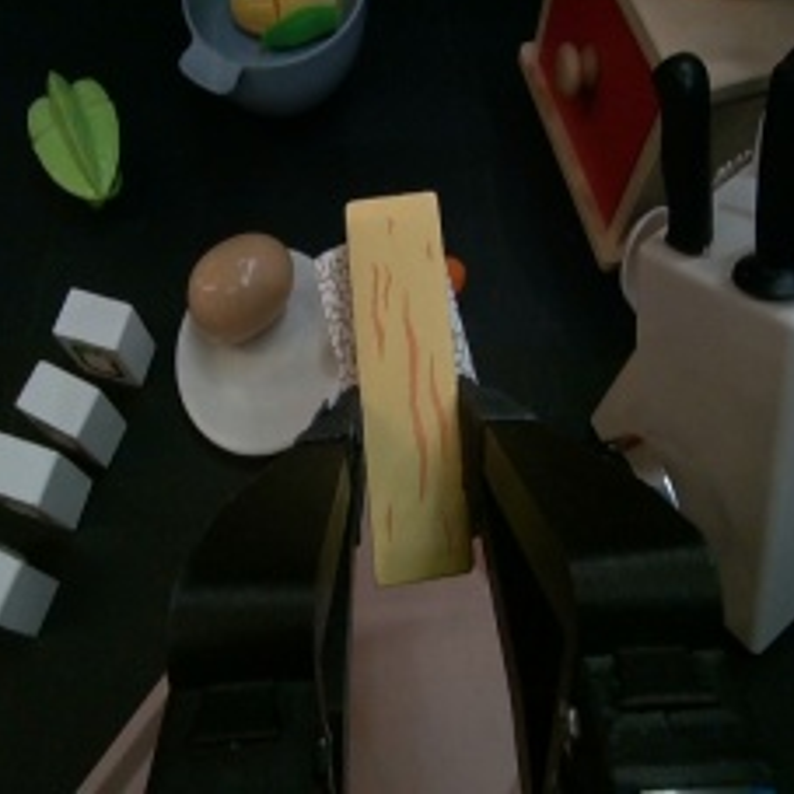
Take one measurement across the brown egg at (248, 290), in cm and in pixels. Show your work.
Physical span ~ 5.2 cm
Edges: (187, 290), (288, 290)
Span in the image = 288 - 187 = 101 px
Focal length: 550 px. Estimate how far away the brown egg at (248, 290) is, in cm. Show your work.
Depth = focal length * physical span / span in the image = 550 * 5.2 / 101 = 28.3 cm
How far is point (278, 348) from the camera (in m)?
0.306
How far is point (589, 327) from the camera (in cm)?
32.2
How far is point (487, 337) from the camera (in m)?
0.318
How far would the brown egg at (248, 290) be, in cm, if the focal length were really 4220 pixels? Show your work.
Depth = focal length * physical span / span in the image = 4220 * 5.2 / 101 = 217.3 cm
